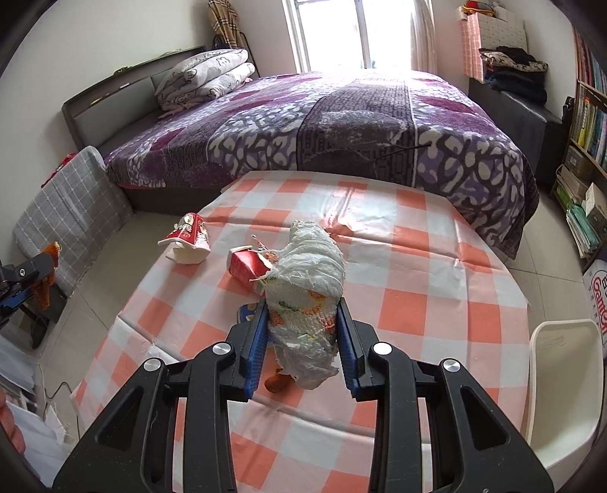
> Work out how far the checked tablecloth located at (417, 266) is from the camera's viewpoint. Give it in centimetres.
28.7
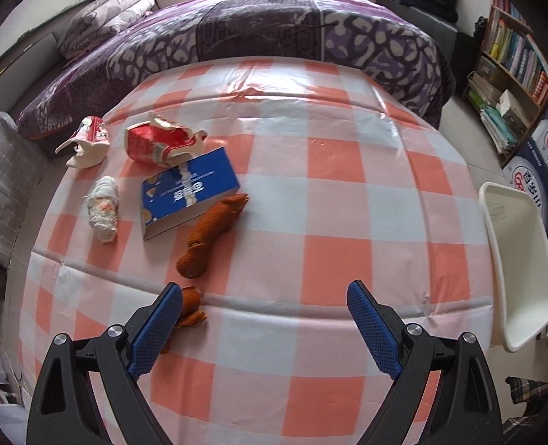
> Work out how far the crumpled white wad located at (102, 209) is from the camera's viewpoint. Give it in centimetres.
17.4
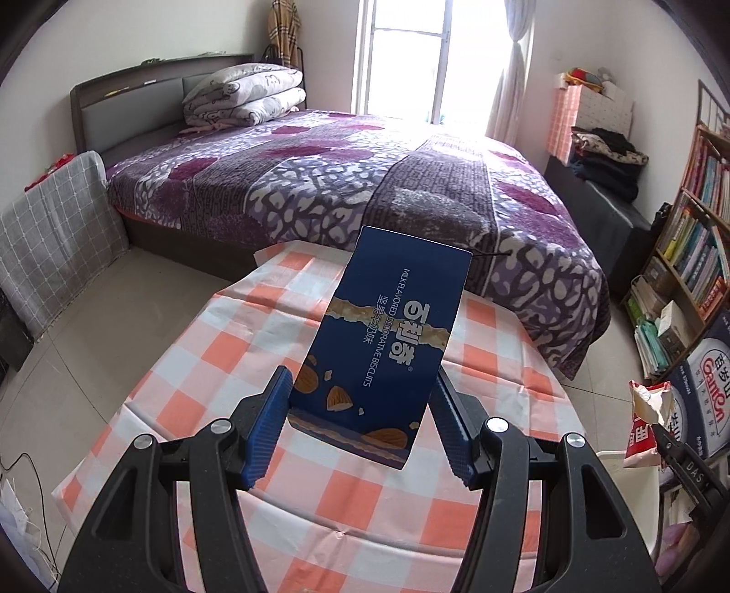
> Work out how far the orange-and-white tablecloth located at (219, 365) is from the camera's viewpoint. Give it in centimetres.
33.9
